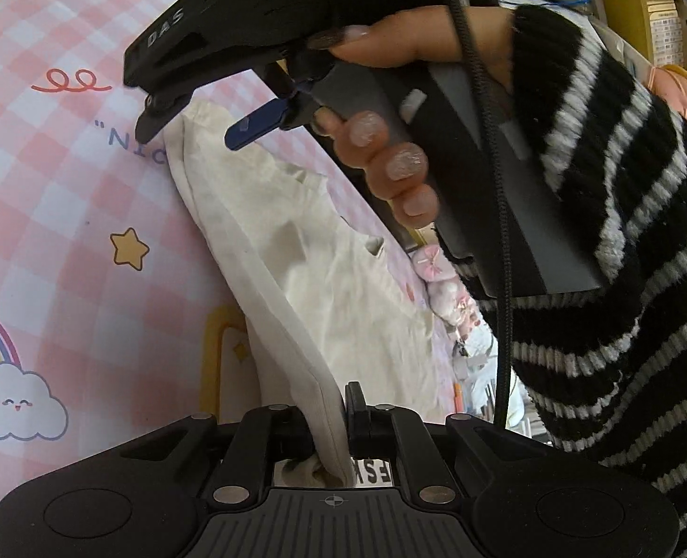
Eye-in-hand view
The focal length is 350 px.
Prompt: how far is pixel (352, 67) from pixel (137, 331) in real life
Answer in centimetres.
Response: Roughly 16.0 cm in a straight line.

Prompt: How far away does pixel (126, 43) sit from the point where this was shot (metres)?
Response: 0.198 m, roughly.

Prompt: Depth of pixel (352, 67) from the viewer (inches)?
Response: Maybe 5.3 in.

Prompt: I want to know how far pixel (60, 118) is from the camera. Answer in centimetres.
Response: About 13.7 cm.

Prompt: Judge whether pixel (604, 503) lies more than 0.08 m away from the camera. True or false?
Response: false

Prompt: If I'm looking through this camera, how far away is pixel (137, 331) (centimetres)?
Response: Depth: 15.3 cm.

